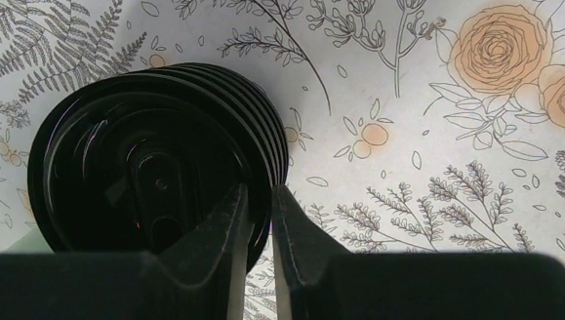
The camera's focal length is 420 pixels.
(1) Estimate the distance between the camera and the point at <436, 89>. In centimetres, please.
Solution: 19.4 cm
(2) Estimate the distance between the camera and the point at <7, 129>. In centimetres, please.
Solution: 24.9 cm
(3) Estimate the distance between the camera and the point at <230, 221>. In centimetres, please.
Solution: 10.6 cm
